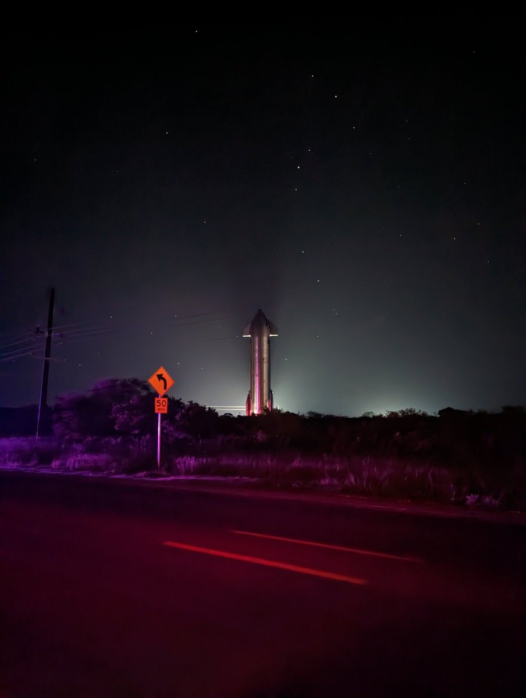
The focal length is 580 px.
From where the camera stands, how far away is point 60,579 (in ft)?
23.4

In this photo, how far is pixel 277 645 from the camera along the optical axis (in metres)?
5.00

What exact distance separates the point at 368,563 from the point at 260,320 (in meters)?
55.7

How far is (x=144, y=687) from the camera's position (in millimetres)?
4266

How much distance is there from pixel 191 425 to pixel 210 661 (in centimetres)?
3175

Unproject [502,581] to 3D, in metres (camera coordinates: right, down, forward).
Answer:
(2.98, 2.90, 7.16)

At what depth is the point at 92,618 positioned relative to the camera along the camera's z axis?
571cm

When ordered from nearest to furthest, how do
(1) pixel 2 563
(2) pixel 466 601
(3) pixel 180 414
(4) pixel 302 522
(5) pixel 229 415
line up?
(2) pixel 466 601 < (1) pixel 2 563 < (4) pixel 302 522 < (3) pixel 180 414 < (5) pixel 229 415

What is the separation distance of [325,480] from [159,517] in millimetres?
8432

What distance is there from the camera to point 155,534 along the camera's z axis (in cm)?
1012

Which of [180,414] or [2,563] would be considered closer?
[2,563]

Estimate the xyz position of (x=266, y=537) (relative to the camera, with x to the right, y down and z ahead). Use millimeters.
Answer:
(55, 3227, 9844)

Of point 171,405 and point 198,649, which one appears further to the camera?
point 171,405

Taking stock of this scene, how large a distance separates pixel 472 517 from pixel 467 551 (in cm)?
402

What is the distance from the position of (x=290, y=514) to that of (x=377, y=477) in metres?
6.50

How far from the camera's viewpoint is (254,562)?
8.02 metres

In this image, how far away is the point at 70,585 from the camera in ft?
22.6

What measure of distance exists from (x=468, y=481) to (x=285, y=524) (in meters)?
8.11

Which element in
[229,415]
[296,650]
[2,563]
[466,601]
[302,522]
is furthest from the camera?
[229,415]

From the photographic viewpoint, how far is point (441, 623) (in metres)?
5.62

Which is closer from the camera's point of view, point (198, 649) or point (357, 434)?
point (198, 649)

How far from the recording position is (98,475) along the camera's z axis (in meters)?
23.8

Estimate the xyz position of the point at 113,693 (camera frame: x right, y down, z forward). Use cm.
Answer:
(-109, 250, 418)
